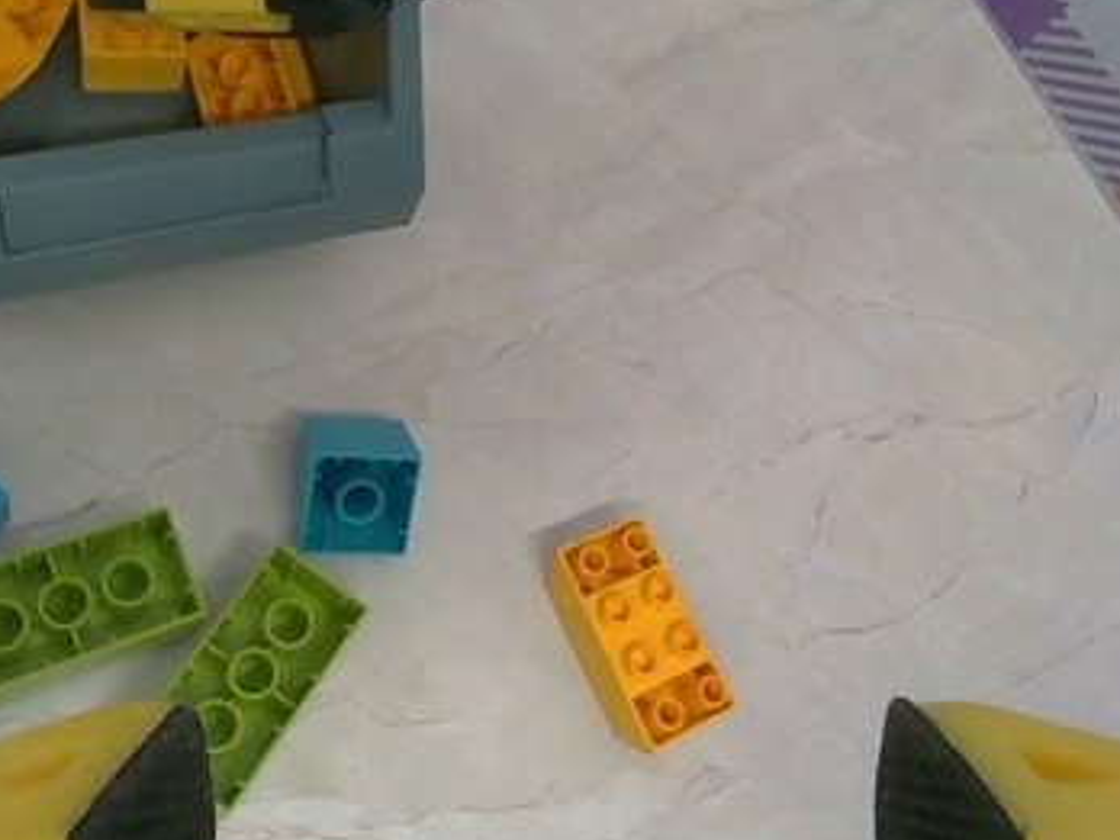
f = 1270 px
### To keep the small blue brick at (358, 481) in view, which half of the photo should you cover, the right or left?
right

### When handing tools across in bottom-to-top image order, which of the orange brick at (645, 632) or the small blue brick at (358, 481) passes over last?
the small blue brick

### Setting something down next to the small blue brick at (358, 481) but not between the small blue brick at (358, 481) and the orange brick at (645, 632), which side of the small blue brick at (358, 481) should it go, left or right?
left

